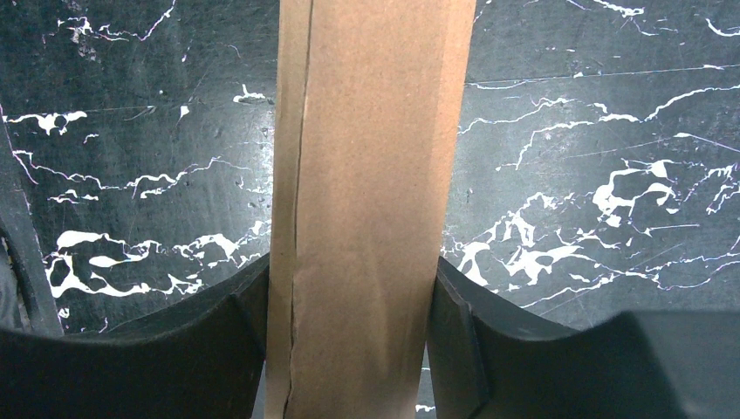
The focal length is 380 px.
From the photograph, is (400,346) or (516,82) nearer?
(400,346)

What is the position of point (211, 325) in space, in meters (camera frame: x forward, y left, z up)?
(0.079, 0.033, -0.023)

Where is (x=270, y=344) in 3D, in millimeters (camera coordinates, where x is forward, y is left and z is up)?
(112, 30, -39)

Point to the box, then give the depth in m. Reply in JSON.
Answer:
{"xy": [366, 175], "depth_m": 0.094}

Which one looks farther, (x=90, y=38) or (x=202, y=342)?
(x=90, y=38)

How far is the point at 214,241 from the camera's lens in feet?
0.69

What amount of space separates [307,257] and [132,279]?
0.17m

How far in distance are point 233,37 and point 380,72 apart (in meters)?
0.13

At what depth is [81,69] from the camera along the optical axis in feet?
0.63

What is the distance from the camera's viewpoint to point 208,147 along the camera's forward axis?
19.8cm

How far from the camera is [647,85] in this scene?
0.611ft

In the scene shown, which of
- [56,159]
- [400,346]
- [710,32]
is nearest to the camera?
[400,346]

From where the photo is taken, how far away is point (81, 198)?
20.6 cm

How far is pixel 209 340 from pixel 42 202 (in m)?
0.20

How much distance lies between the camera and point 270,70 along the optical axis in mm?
189

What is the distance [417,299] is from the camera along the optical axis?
110 millimetres

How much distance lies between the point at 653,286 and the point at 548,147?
10.2cm

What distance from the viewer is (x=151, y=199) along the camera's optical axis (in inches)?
8.06
